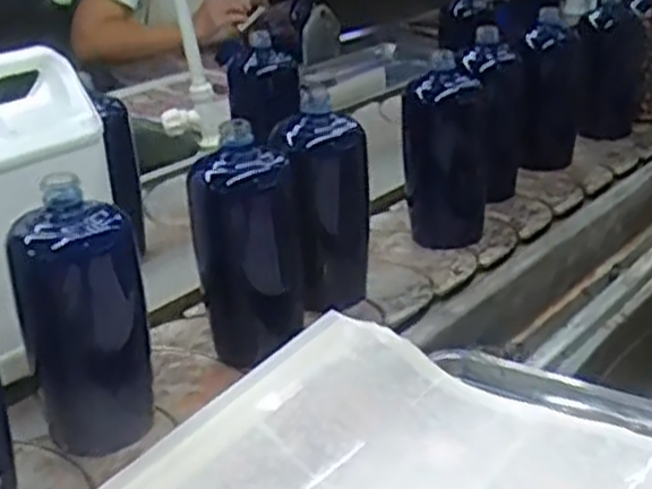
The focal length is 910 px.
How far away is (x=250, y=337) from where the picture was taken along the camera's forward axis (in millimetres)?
738

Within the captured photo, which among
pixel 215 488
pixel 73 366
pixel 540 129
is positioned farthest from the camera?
pixel 540 129

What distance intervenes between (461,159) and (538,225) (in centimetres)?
10.9

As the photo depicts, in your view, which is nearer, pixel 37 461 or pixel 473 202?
pixel 37 461

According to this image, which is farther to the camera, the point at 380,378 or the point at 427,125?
the point at 427,125

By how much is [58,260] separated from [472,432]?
1.006ft

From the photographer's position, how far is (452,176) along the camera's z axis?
942 mm

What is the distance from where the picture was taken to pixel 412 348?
705 mm

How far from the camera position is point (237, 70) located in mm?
1063

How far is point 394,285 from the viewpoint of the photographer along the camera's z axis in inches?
33.48

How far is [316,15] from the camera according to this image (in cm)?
180.4

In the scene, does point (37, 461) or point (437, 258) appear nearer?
point (37, 461)

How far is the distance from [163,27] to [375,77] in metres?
0.574

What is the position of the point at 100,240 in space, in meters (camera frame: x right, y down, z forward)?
(-0.148, -0.003, 0.602)

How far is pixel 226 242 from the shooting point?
0.712 m

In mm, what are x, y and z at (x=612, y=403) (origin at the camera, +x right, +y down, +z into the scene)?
(201, 111, 628)

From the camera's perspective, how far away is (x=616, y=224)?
967mm

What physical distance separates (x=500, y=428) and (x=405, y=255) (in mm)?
311

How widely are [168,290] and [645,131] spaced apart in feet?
2.301

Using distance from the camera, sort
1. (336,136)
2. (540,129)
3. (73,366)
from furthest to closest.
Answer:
(540,129) > (336,136) > (73,366)

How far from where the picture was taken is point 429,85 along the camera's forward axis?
890 mm

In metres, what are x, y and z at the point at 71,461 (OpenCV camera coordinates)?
(-0.176, 0.150, 0.636)

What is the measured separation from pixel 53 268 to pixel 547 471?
1.152ft
